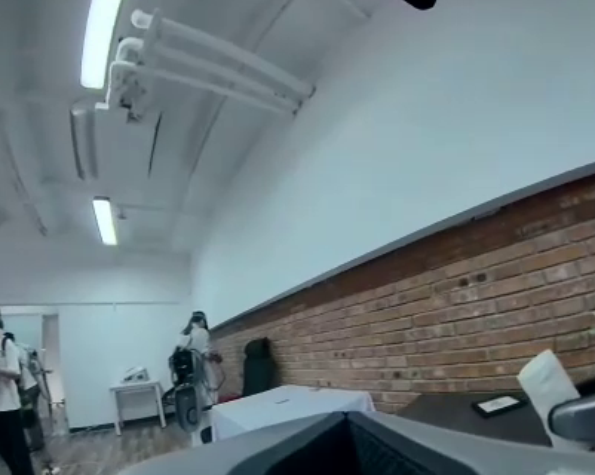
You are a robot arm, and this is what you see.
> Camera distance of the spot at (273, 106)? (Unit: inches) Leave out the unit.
66.0
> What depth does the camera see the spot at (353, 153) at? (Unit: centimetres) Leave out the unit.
113.6
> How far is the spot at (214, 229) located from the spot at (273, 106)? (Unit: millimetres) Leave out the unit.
1791
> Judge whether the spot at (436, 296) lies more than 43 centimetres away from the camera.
Yes.
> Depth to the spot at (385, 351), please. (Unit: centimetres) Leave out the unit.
89.0
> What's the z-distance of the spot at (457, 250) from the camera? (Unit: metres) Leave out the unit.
0.743
